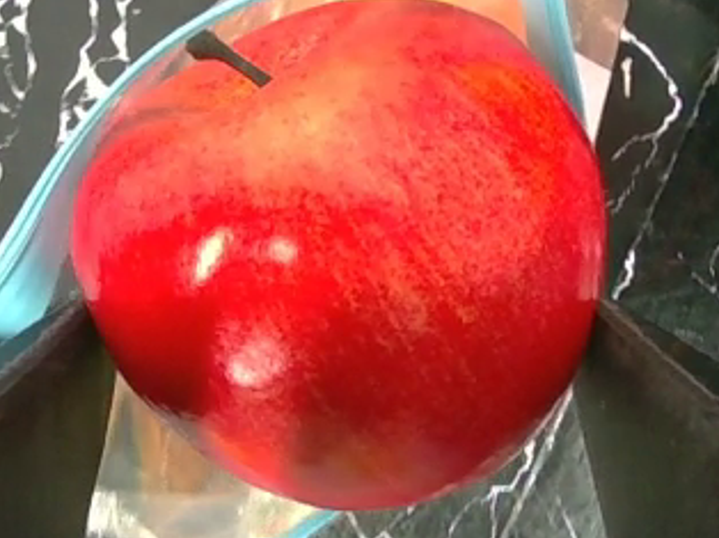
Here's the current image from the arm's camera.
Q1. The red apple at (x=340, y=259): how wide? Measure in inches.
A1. ~2.9 in

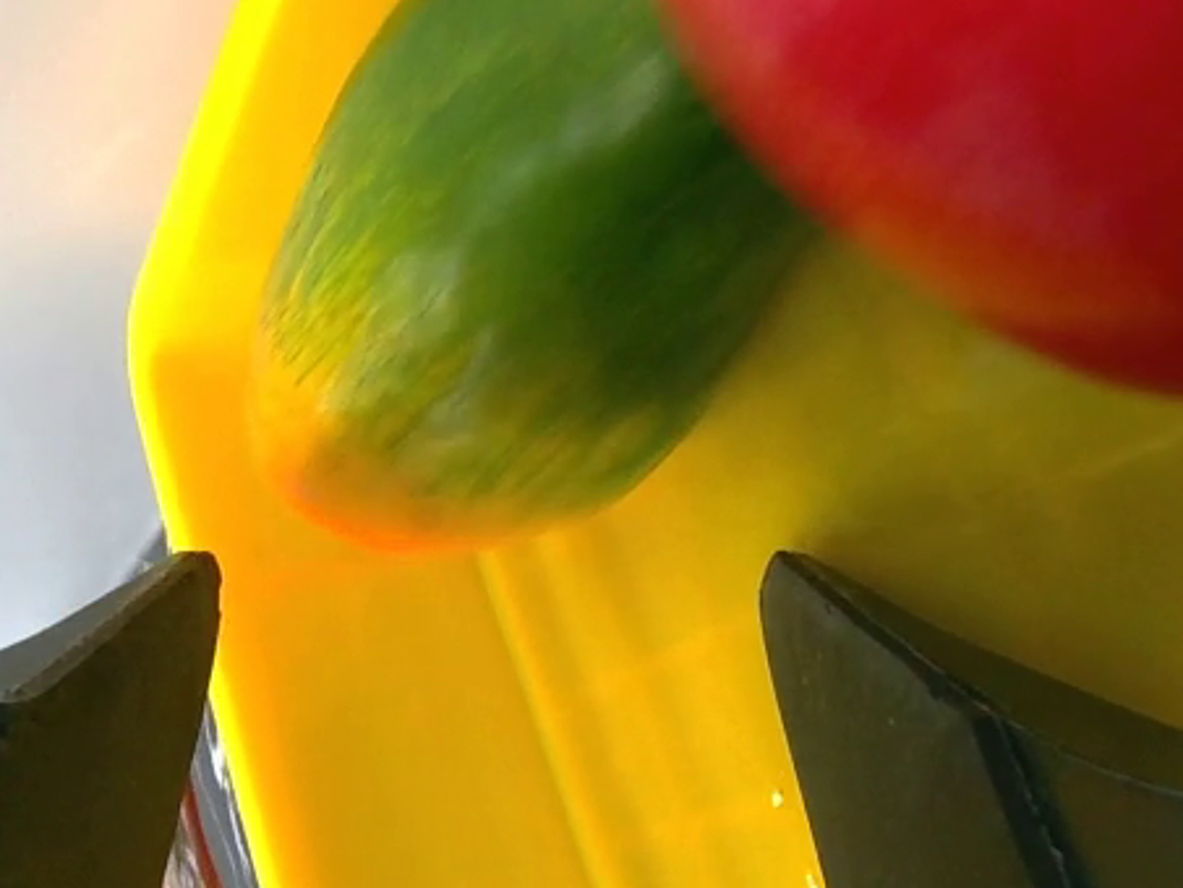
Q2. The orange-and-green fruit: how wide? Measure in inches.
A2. ~2.2 in

